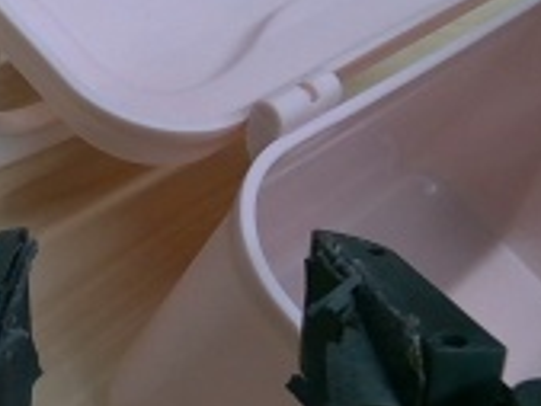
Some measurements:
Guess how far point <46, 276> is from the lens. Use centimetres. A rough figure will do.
approximately 24 cm

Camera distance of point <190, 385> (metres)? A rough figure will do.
approximately 0.17 m

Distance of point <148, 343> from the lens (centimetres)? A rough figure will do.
approximately 18 cm

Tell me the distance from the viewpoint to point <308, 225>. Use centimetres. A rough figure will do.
approximately 30 cm

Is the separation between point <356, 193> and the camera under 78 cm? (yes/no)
yes

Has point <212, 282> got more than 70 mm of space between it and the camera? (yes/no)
yes

